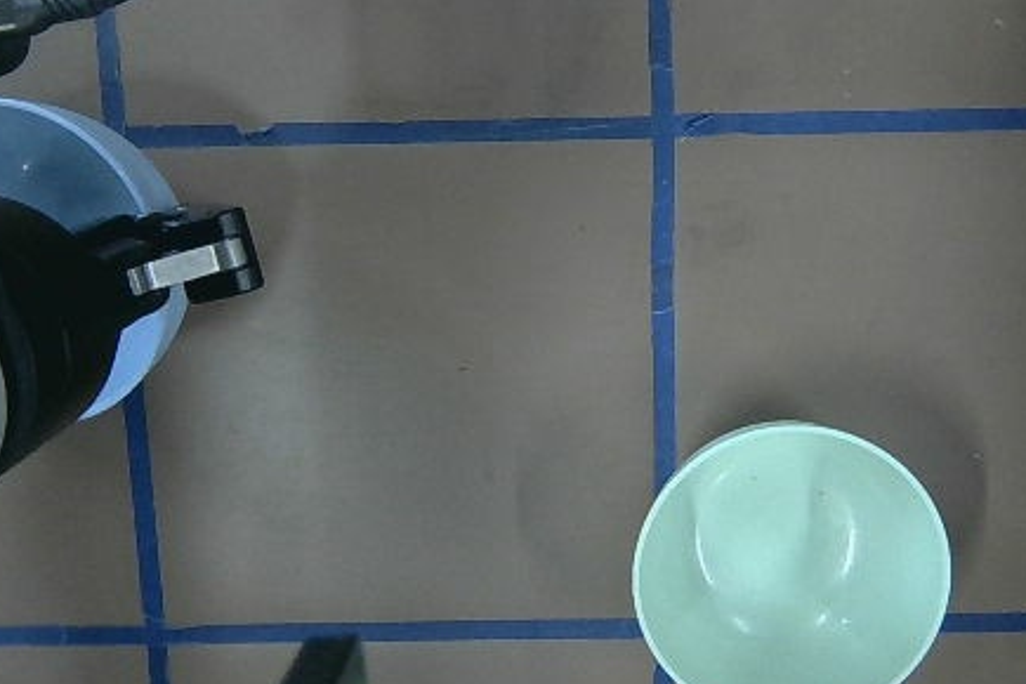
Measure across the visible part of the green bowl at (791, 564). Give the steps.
True size ≈ 13.4 cm
Edge pixels: (633, 574), (949, 574)
Size in pixels = 949 − 633 = 316 px
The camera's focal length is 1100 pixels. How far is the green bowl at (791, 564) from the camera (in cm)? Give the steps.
Depth = focal length × true size / size in pixels = 1100 × 13.4 / 316 = 46.6 cm
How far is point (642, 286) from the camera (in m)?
0.501
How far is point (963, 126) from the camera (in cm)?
48.9
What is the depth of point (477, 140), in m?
0.491
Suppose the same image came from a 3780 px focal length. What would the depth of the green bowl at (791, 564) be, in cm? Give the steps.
Depth = focal length × true size / size in pixels = 3780 × 13.4 / 316 = 160.3 cm
